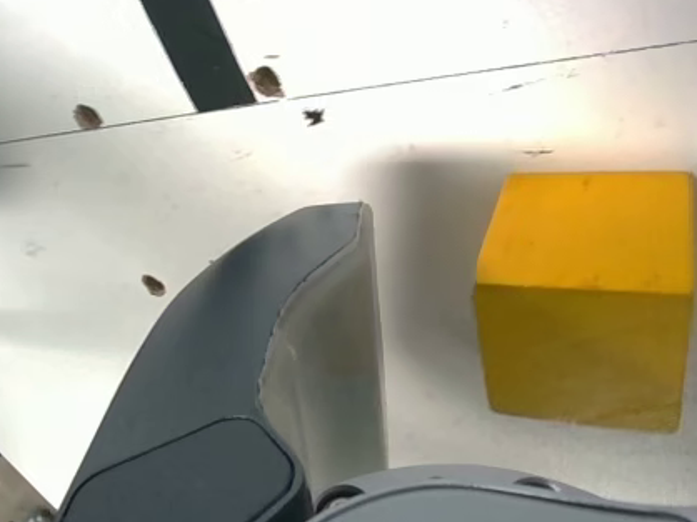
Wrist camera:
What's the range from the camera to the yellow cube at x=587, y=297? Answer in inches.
Roughly 4.7 in from the viewpoint.

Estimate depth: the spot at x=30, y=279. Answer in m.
Around 0.267 m.

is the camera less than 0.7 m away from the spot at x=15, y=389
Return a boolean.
True

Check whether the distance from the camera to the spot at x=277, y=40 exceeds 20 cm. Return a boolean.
False

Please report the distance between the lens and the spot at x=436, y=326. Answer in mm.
It's about 197 mm away.

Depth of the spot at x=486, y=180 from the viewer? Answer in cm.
15.8 cm.

